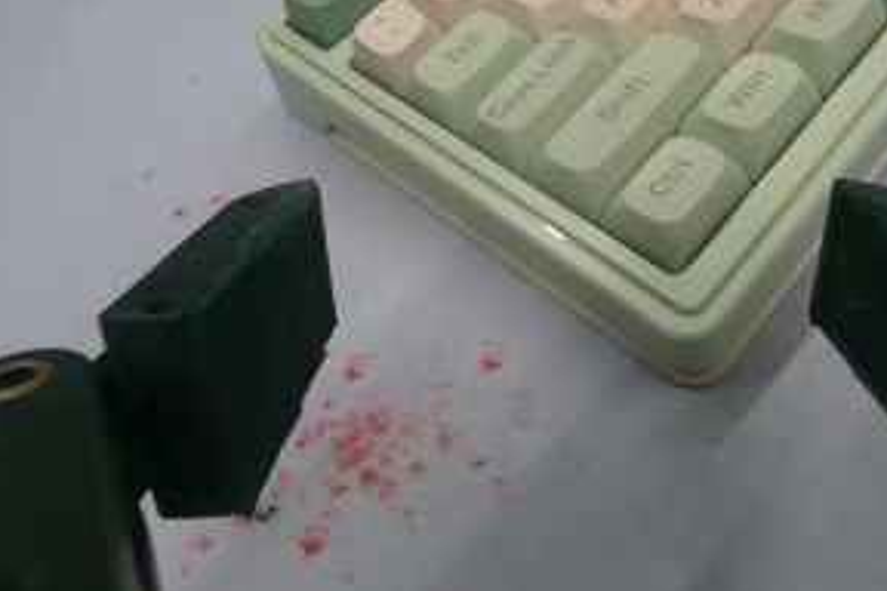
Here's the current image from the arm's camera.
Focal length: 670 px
(1) Quick check: width of the Ctrl key at (666, 210)? I need it in meters. No need to be exact.
Solution: 0.02
(2) What's the distance to the Ctrl key at (666, 210) from the camera position? I need it in meters. No need to be exact.
Solution: 0.11
(3) Estimate depth: the keyboard. I need it in meters. No need to be exact.
Solution: 0.14
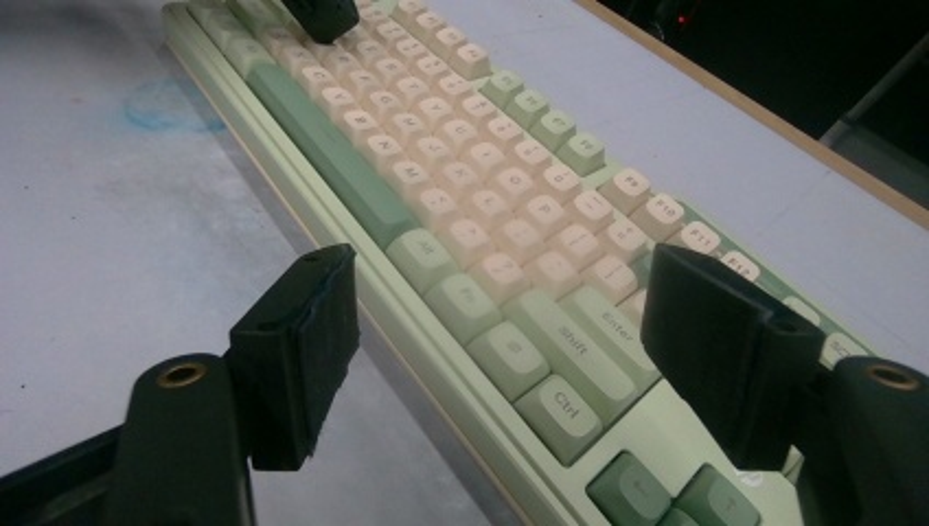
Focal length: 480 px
(4) Quick check: width of the space bar? I need it in meters. No need to be exact.
Solution: 0.02
(5) What's the distance to the keyboard from the camera position? I need it in meters. No need to be exact.
Solution: 0.20
(6) Estimate depth: the Ctrl key at (553, 408). I need it in meters. No need to be exact.
Solution: 0.14
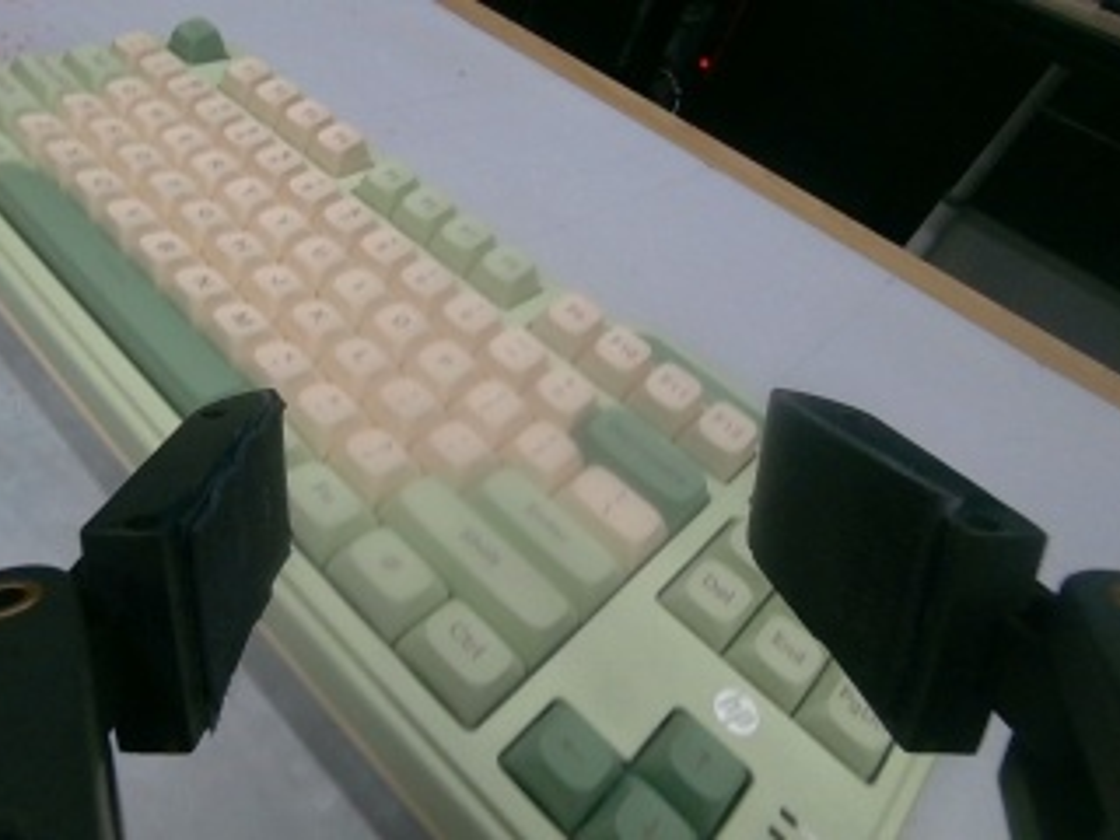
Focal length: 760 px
(7) What's the distance to the space bar from the camera position? I need it in meters. No need to be exact.
Solution: 0.19
(8) Estimate depth: the keyboard. I need it in meters. No need to be exact.
Solution: 0.16
